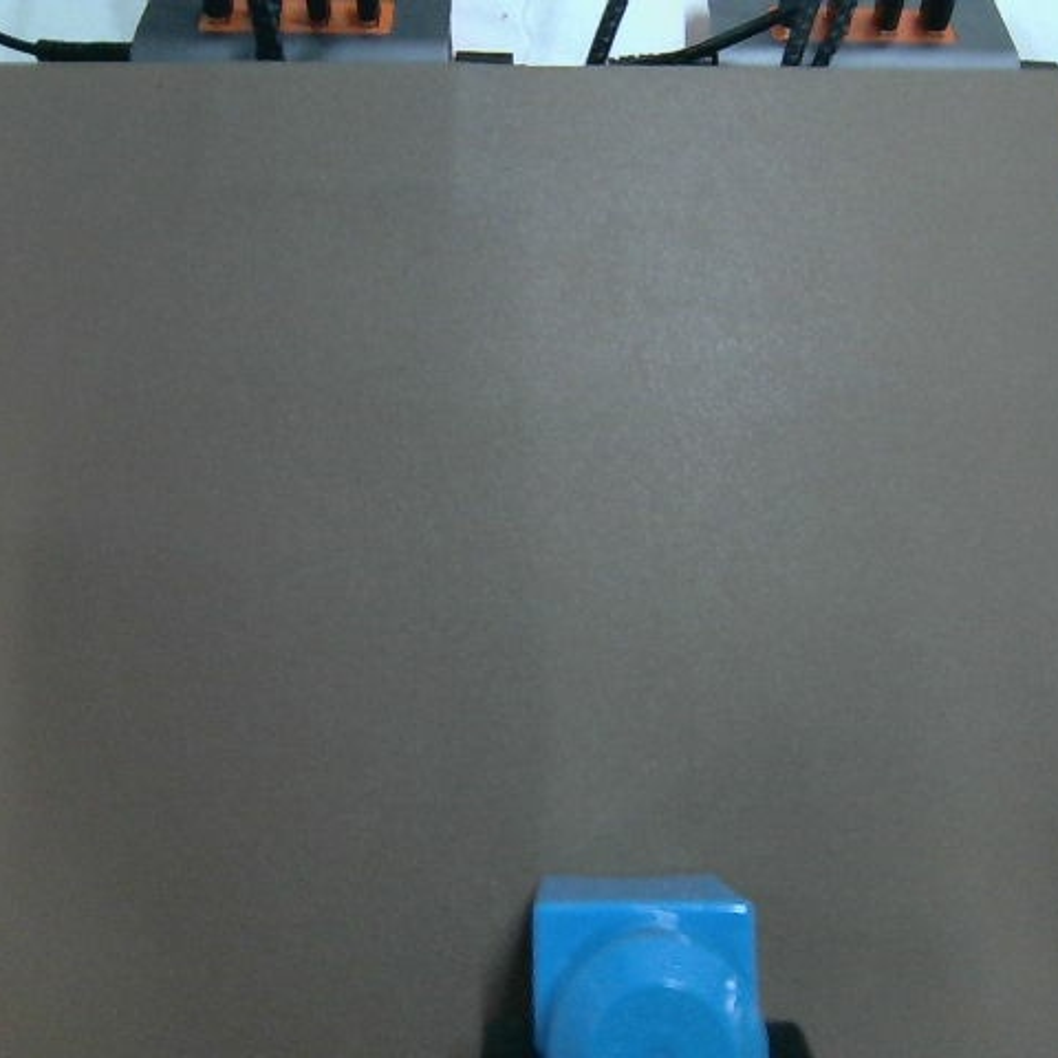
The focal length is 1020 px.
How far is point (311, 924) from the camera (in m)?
0.18
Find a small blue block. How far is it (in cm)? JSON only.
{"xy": [642, 959], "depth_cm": 14.5}
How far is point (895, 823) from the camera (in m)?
0.19
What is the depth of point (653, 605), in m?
0.20
